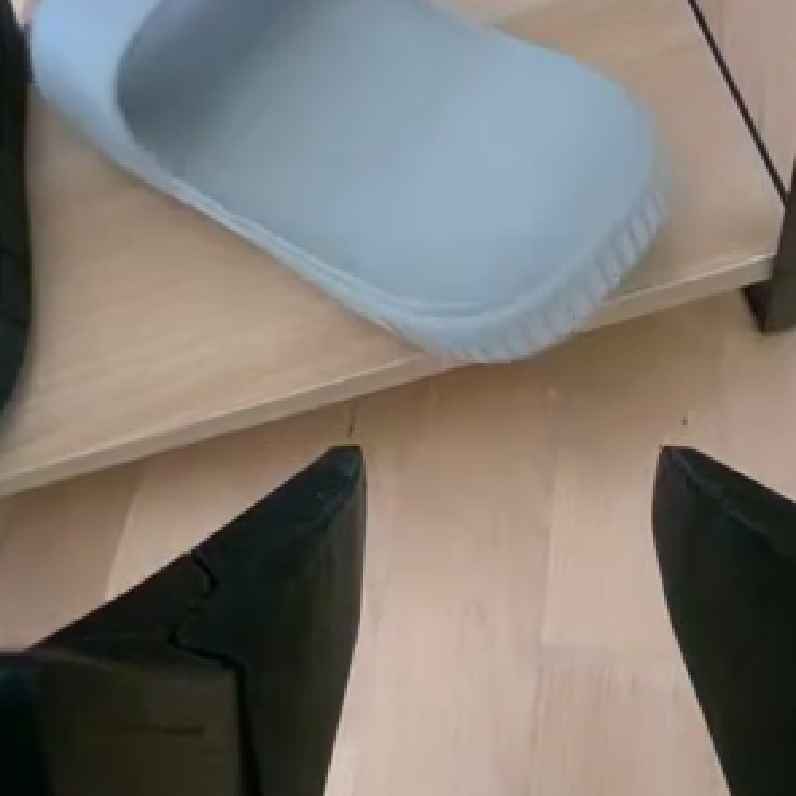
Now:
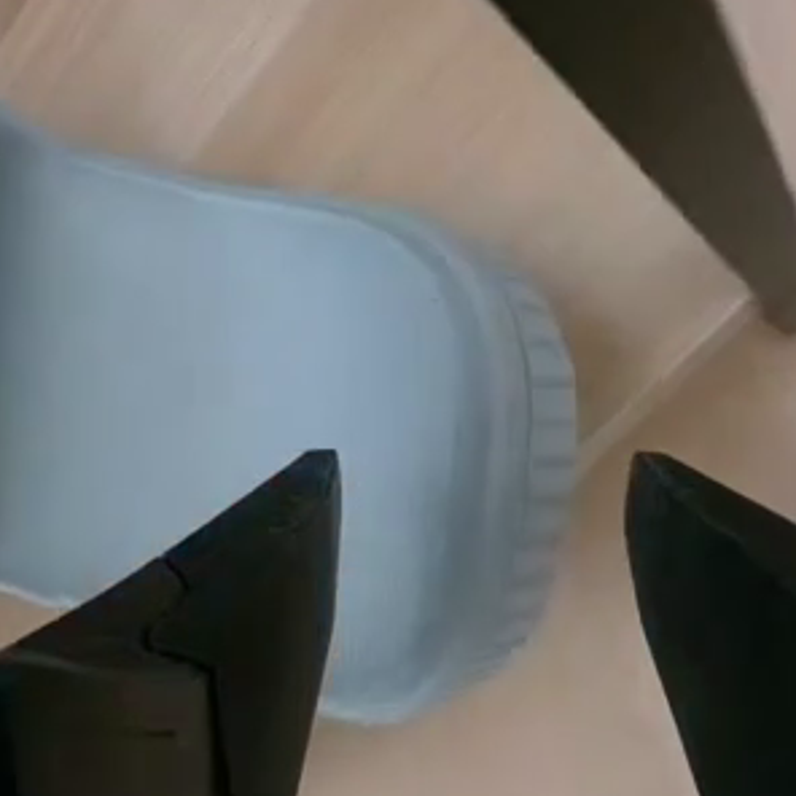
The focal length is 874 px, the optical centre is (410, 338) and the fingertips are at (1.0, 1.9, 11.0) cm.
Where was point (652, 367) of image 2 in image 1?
[682, 271]
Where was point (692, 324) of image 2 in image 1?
[725, 257]
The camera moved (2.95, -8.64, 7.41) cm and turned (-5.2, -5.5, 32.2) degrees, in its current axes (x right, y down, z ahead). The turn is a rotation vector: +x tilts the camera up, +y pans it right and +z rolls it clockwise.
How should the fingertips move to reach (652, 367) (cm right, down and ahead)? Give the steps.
Same point in image 1: (682, 271)
Lens distortion: small
Without the rotation = (682, 271) rotated by (5.2, 5.5, -32.2) degrees = (674, 25)
Parallax in y = 25 − 367 = -342 px
Pixels from centre = 25 − 338 = -313 px
Depth = (focal length × move down − pixels from centre × move ahead) ÷ parallax = (874 × (-8.64) − (-313) × 7.41) ÷ (-342) = (-7551.36 − (-2319.33)) ÷ (-342) = -5232.03 ÷ (-342) = 15.3 cm
Right of the camera = (x − centre x) × depth ÷ focal length = (652 − 410) × 15.3 ÷ 874 = 4.2 cm
Down from the camera = (y − centre y) × depth ÷ focal length = (367 − 338) × 15.3 ÷ 874 = 0.5 cm
Offset = (right, down, depth) − fingertips = (4.2, 0.5, 15.3) − (1.0, 1.9, 11.0) = (3.2, -1.4, 4.3) cm
Between the fingers? no
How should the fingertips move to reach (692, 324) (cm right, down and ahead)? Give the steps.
Same point in image 1: (725, 257)
Lens distortion: small
Without the rotation = (725, 257) rotated by (5.2, 5.5, -32.2) degrees = (706, -14)
Parallax in y = -14 − 324 = -338 px
Pixels from centre = -14 − 338 = -352 px
Depth = (focal length × move down − pixels from centre × move ahead) ÷ parallax = (874 × (-8.64) − (-352) × 7.41) ÷ (-338) = (-7551.36 − (-2608.32)) ÷ (-338) = -4943.04 ÷ (-338) = 14.6 cm
Right of the camera = (x − centre x) × depth ÷ focal length = (692 − 410) × 14.6 ÷ 874 = 4.7 cm
Down from the camera = (y − centre y) × depth ÷ focal length = (324 − 338) × 14.6 ÷ 874 = -0.2 cm
Offset = (right, down, depth) − fingertips = (4.7, -0.2, 14.6) − (1.0, 1.9, 11.0) = (3.7, -2.1, 3.6) cm
Between the fingers? no
